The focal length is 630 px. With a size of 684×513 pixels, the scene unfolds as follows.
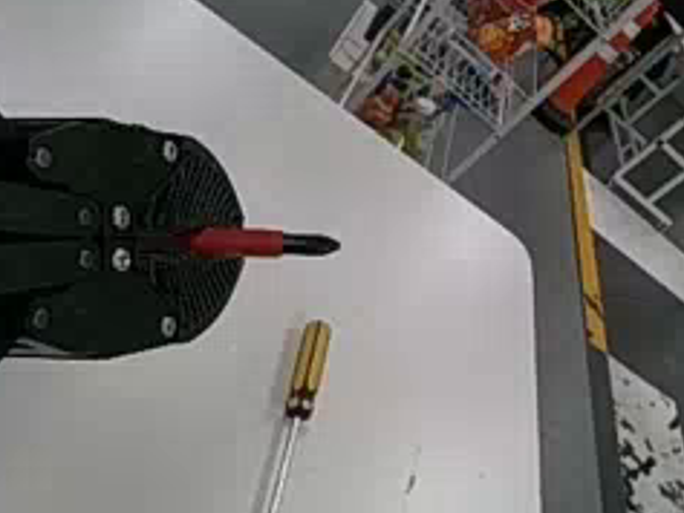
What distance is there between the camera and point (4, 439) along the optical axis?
0.349 m

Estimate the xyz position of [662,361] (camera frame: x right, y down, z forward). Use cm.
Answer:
(133.1, 44.3, 244.7)

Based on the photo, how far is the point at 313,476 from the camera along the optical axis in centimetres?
43.0

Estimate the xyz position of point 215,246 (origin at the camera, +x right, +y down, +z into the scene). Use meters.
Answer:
(-0.037, -0.003, 0.195)

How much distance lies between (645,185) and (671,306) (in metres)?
0.998

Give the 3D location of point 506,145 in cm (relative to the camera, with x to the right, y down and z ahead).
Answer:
(77.1, -52.0, 283.7)

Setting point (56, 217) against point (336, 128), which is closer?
point (56, 217)

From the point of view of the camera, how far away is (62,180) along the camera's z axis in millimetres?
158

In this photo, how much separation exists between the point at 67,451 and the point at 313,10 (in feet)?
7.778

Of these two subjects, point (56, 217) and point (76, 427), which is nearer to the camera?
point (56, 217)

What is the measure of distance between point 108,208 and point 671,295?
3.240 meters

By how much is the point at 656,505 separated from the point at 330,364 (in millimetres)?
1801

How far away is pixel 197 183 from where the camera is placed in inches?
7.93

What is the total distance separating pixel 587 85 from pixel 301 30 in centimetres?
169.1

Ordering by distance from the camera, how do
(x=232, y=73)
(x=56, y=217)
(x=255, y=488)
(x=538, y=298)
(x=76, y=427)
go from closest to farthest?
(x=56, y=217), (x=76, y=427), (x=255, y=488), (x=232, y=73), (x=538, y=298)

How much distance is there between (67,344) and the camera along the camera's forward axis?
0.542 feet

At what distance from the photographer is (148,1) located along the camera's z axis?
63.1 cm

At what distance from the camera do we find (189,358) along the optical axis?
17.01 inches

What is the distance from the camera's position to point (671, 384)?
236.6cm

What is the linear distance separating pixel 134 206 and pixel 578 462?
188.4cm

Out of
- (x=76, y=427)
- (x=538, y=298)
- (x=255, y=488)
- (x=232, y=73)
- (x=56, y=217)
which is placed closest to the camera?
(x=56, y=217)

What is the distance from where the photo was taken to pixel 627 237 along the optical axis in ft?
9.926

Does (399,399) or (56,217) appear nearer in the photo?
(56,217)
